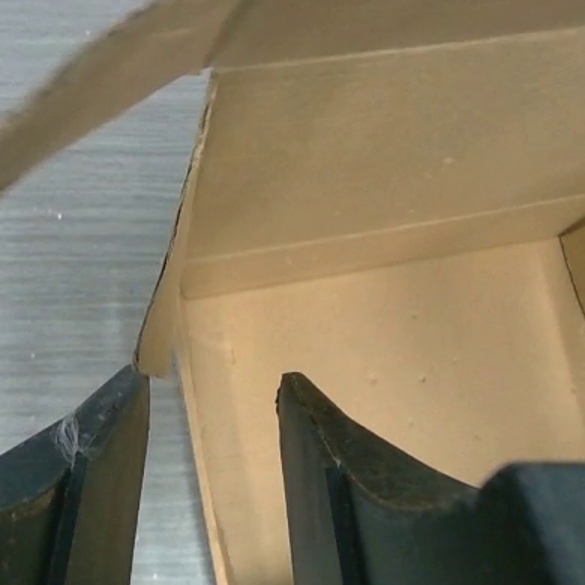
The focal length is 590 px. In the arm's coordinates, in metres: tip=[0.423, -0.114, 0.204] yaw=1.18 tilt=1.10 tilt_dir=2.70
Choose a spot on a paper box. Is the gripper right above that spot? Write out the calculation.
Paper box: pixel (497, 212)
Going straight down, the gripper lands at: (175, 407)
Offset right in the picture ≈ 0.146 m
Offset up in the picture ≈ 0.089 m
Picture right, in the arm's axes = (cos(yaw), sin(yaw)) = (cos(1.18), sin(1.18)) = (0.381, 0.925)
Picture up, in the arm's axes = (-sin(yaw), cos(yaw)) = (-0.925, 0.381)
Move = offset right · picture right + offset up · picture up = 0.146 · (0.381, 0.925) + 0.089 · (-0.925, 0.381) = (-0.027, 0.169) m
New position = tip + move = (0.423, -0.114) + (-0.027, 0.169) = (0.396, 0.055) m
Distance to move = √((-0.027)² + 0.169²) = 0.171 m
Lined up (within 0.02 m)? 0.171 ≥ 0.02, so no
